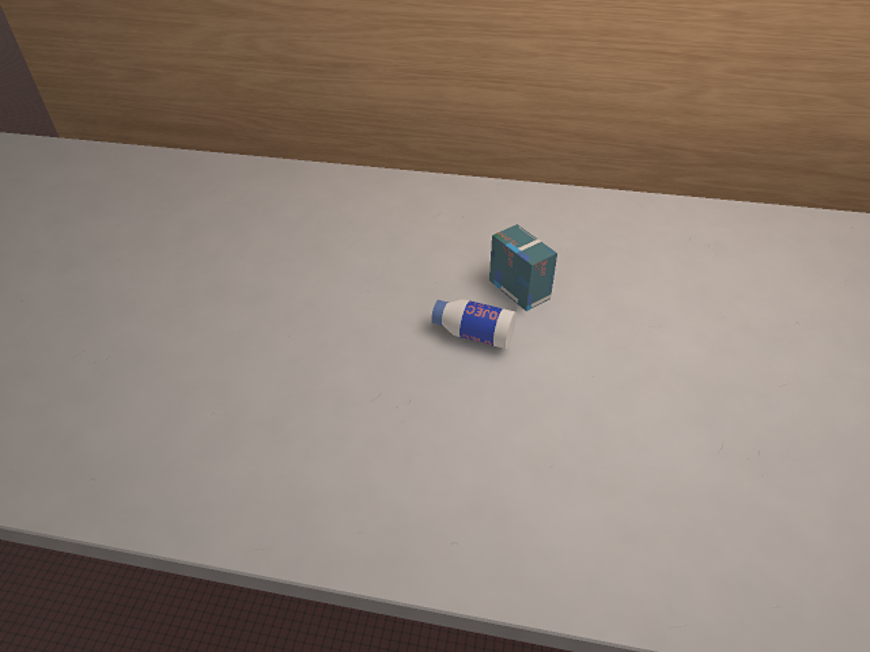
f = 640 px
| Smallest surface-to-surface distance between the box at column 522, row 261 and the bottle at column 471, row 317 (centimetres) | 4.0 |
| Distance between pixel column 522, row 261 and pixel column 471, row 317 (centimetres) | 9.8 |
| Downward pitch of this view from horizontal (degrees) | 44 |
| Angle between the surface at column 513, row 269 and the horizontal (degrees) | 90 |
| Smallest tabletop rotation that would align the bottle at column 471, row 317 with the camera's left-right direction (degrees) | 21 |
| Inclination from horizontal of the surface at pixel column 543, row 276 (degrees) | 90 |
